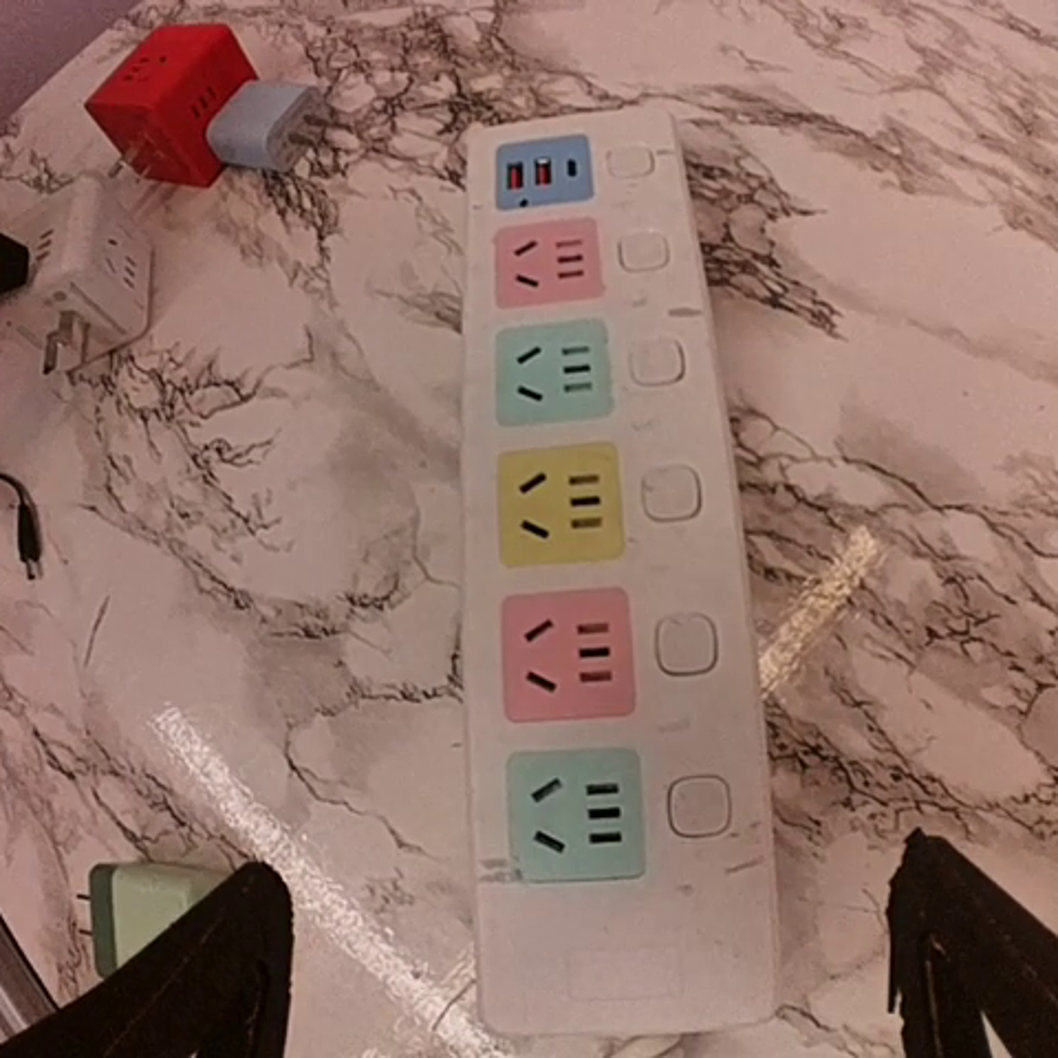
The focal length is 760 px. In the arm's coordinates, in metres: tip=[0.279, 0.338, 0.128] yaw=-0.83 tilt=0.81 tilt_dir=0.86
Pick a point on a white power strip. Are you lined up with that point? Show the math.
White power strip: pixel (618, 737)
Going straight down, the gripper lands at: (621, 854)
Error right in the image ≈ -0.001 m
Error up in the image ≈ 0.030 m
Image right, in the arm's axes = (cos(yaw), sin(yaw)) = (cos(-0.83), sin(-0.83)) = (0.675, -0.738)
Image up, in the arm's axes = (-sin(yaw), cos(yaw)) = (0.738, 0.675)
Move = error right · image right + error up · image up = -0.001 · (0.675, -0.738) + 0.030 · (0.738, 0.675) = (0.021, 0.021) m
Target = tip + move = (0.279, 0.338) + (0.021, 0.021) = (0.300, 0.359) m
Length of the move = √(0.021² + 0.021²) = 0.030 m
Lined up (within 0.02 m)? 0.030 ≥ 0.02, so no
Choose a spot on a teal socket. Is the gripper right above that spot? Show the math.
Teal socket: pixel (578, 799)
Going straight down, the gripper lands at: (621, 854)
Error right in the image ≈ -0.011 m
Error up in the image ≈ 0.014 m
Image right, in the arm's axes = (cos(yaw), sin(yaw)) = (cos(-0.83), sin(-0.83)) = (0.675, -0.738)
Image up, in the arm's axes = (-sin(yaw), cos(yaw)) = (0.738, 0.675)
Move = error right · image right + error up · image up = -0.011 · (0.675, -0.738) + 0.014 · (0.738, 0.675) = (0.003, 0.018) m
Target = tip + move = (0.279, 0.338) + (0.003, 0.018) = (0.282, 0.356) m
Length of the move = √(0.003² + 0.018²) = 0.018 m
Lined up (within 0.02 m)? 0.018 < 0.02, so yes
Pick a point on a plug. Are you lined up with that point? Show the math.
Plug: pixel (84, 307)
Going straight down, the gripper lands at: (621, 854)
Error right in the image ≈ -0.209 m
Error up in the image ≈ 0.188 m
Image right, in the arm's axes = (cos(yaw), sin(yaw)) = (cos(-0.83), sin(-0.83)) = (0.675, -0.738)
Image up, in the arm's axes = (-sin(yaw), cos(yaw)) = (0.738, 0.675)
Move = error right · image right + error up · image up = -0.209 · (0.675, -0.738) + 0.188 · (0.738, 0.675) = (-0.002, 0.281) m
Target = tip + move = (0.279, 0.338) + (-0.002, 0.281) = (0.277, 0.619) m
Length of the move = √((-0.002)² + 0.281²) = 0.281 m
Lined up (within 0.02 m)? 0.281 ≥ 0.02, so no
